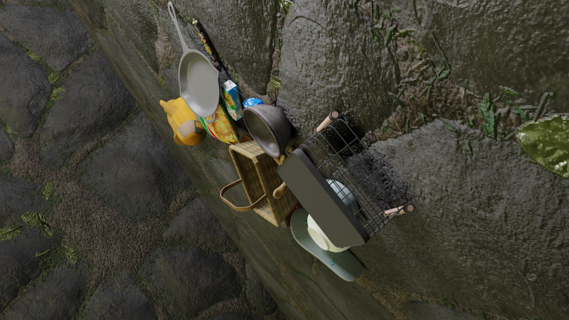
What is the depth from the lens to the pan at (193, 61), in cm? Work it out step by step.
Edge pixels: (170, 1), (208, 117)
Physical size parallel to the image plane: about 34.7 cm
Apparent size = sqrt((208 - 170)^2 + (117 - 1)^2) = 122 px
Focal length: about 410 px
Distance from the camera = focal length * physical size / apparent size = 410 * 34.7 / 122 = 116.6 cm
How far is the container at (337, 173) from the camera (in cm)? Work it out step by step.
Edge pixels: (304, 141), (377, 233)
Physical size parallel to the image plane: about 22.8 cm
Apparent size = sqrt((377 - 304)^2 + (233 - 141)^2) = 117 px
Distance from the camera = focal length * physical size / apparent size = 410 * 22.8 / 117 = 79.9 cm
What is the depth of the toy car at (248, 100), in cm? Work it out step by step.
Edge pixels: (237, 93), (263, 103)
Physical size parallel to the image plane: about 7.2 cm
Apparent size = sqrt((263 - 237)^2 + (103 - 93)^2) = 28 px
Distance from the camera = focal length * physical size / apparent size = 410 * 7.2 / 28 = 105.4 cm
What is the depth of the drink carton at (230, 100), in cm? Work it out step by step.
Edge pixels: (226, 80), (237, 120)
Physical size parallel to the image plane: about 11.8 cm
Apparent size = sqrt((237 - 226)^2 + (120 - 80)^2) = 41 px
Distance from the camera = focal length * physical size / apparent size = 410 * 11.8 / 41 = 118.0 cm
